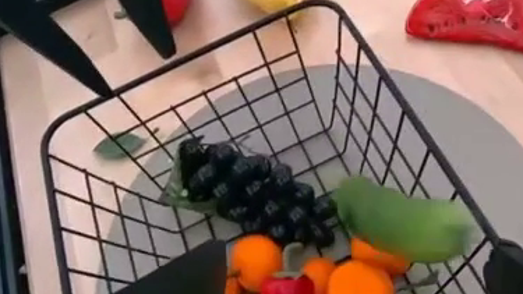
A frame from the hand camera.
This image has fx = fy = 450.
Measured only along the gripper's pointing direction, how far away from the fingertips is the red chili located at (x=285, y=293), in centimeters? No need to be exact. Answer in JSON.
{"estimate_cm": 15}
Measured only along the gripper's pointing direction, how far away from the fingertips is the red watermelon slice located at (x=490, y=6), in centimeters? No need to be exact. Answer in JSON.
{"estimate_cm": 34}
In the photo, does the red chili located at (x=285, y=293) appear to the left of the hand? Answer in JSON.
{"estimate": true}
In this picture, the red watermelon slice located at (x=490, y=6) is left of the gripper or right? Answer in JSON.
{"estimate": "right"}
